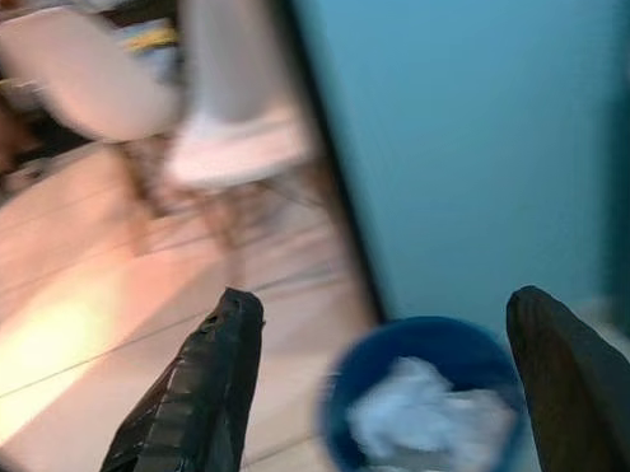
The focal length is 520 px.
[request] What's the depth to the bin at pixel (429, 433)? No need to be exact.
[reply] It's 79 centimetres away.
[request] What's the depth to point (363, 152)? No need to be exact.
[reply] It's 69 centimetres away.
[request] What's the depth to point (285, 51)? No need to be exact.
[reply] It's 61 centimetres away.
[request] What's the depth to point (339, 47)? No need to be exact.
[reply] It's 60 centimetres away.
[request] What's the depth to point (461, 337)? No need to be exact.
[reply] It's 78 centimetres away.
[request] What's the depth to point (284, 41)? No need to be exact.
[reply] It's 60 centimetres away.
